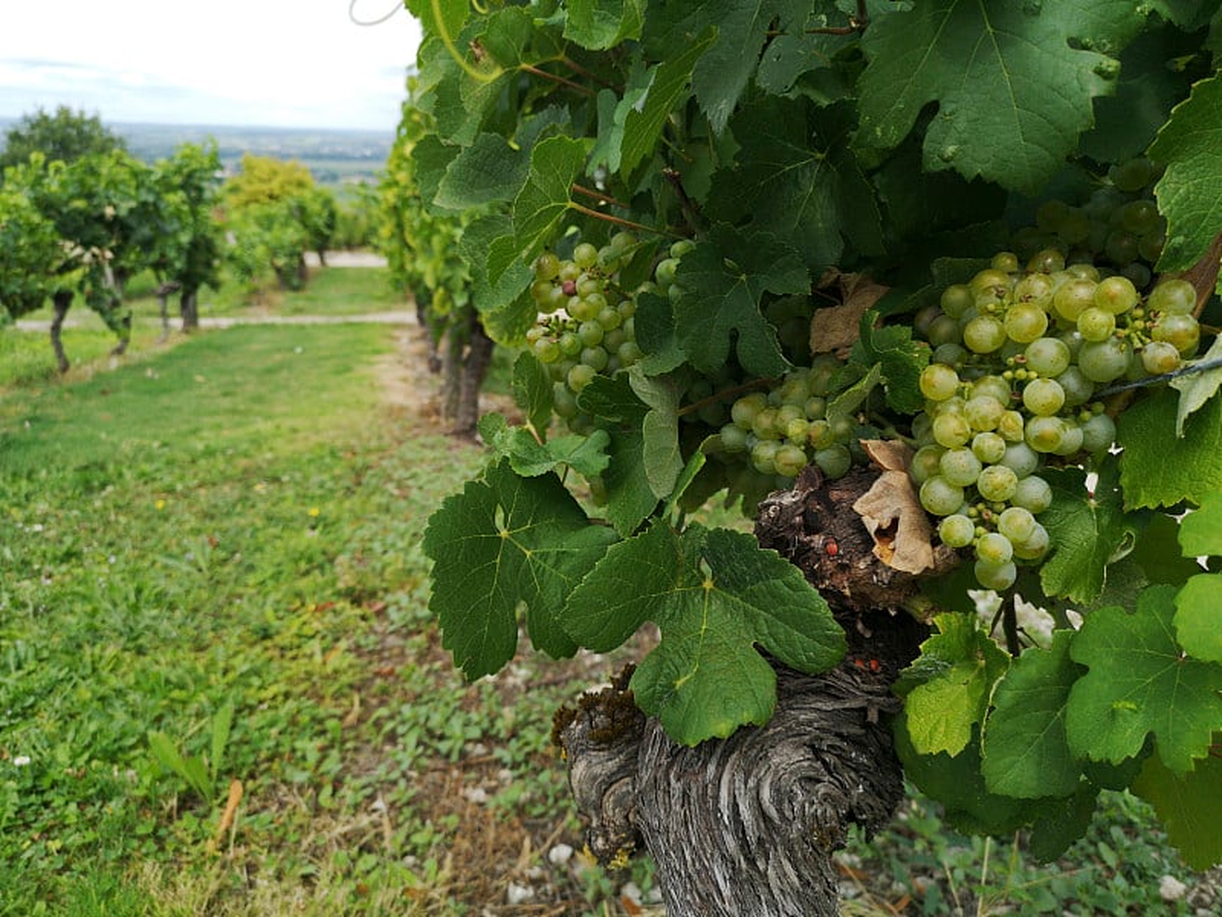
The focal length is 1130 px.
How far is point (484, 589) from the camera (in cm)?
60.6
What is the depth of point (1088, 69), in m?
0.442
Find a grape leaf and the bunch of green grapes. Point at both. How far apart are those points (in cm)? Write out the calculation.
Grape leaf: at (704, 624), depth ≈ 55.1 cm
Bunch of green grapes: at (1028, 393), depth ≈ 48.6 cm
Difference in the image plane ≈ 17.3 cm
Depth difference = 55.1 − 48.6 = 6.5 cm
Total distance = √(difference in the image plane² + depth difference²) = √(17.3² + 6.5²) = 18.5 cm
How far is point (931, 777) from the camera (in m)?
0.603
